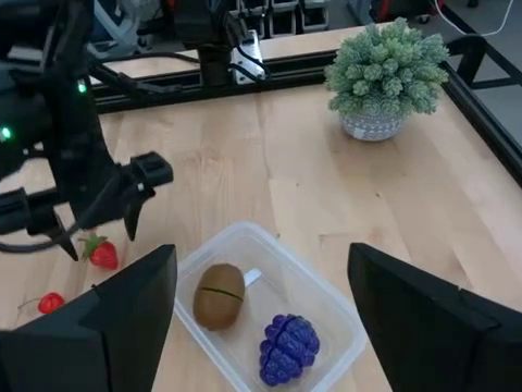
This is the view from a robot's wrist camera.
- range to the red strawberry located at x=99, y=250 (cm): 41
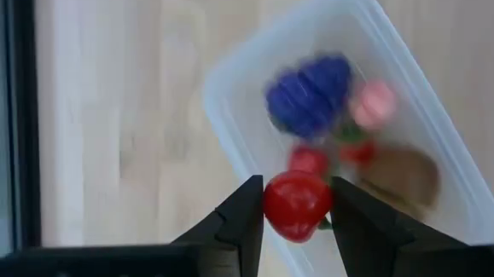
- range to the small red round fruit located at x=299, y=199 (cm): 9
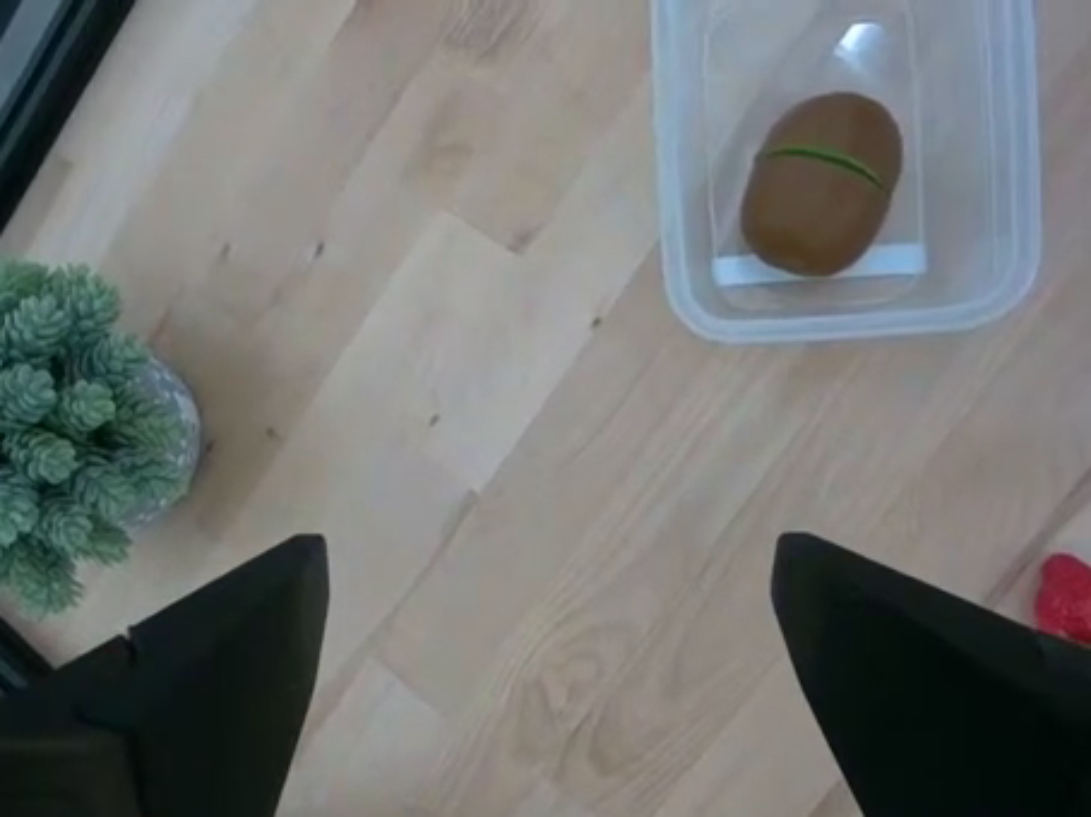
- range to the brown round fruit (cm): 27
